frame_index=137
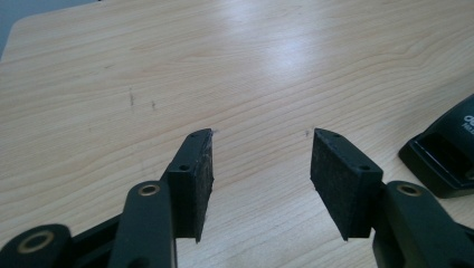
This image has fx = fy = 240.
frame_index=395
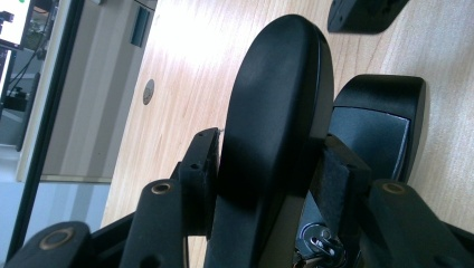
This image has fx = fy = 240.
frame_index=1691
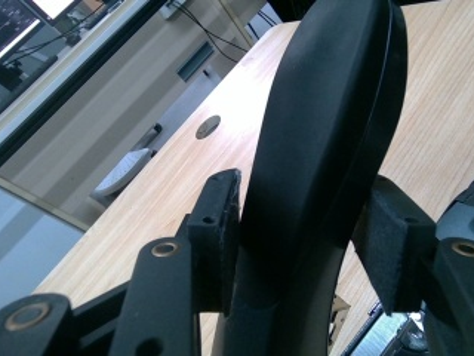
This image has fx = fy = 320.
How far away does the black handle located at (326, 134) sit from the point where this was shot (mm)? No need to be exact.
75 millimeters
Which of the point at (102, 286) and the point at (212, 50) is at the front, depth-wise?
the point at (102, 286)
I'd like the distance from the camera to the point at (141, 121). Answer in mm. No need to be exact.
1487 millimeters
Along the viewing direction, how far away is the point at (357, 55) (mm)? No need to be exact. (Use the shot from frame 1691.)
71 millimeters
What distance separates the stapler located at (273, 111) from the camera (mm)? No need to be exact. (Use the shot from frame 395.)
67 millimeters
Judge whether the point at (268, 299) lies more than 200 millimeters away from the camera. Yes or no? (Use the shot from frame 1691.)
no
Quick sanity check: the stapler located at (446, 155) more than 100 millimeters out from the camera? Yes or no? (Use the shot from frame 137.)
yes
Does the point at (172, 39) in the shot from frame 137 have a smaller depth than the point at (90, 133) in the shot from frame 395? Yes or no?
yes
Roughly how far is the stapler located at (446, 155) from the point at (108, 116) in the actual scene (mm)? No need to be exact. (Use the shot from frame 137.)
283 millimeters
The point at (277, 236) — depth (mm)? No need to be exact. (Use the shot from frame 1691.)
83 millimeters
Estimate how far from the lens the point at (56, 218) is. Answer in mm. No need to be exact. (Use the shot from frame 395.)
1209 millimeters
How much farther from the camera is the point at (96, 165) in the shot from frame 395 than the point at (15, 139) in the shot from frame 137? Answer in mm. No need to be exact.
1109 millimeters
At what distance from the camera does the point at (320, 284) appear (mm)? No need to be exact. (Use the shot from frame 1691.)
84 millimeters
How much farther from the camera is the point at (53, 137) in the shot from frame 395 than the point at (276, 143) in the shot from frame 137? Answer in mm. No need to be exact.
972 millimeters
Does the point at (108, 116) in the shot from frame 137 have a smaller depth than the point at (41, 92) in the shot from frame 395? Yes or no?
yes
